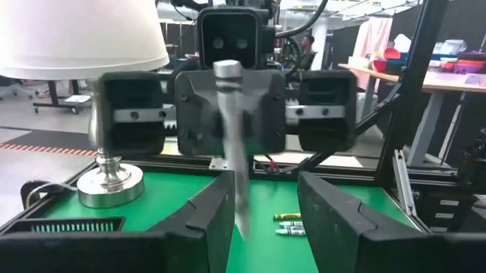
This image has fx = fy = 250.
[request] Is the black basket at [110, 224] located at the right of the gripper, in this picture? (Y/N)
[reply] N.
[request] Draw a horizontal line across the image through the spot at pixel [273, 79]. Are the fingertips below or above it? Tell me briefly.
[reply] In the image, the fingertips are below the spot at pixel [273, 79].
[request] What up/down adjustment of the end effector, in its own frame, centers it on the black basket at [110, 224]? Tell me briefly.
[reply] The gripper should go 19.6 cm down.
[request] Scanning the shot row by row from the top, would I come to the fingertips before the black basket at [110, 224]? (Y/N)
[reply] Y.
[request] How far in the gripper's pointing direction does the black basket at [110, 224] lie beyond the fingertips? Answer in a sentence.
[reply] The gripper's remaining advance to be level with the black basket at [110, 224] is 21.1 cm.
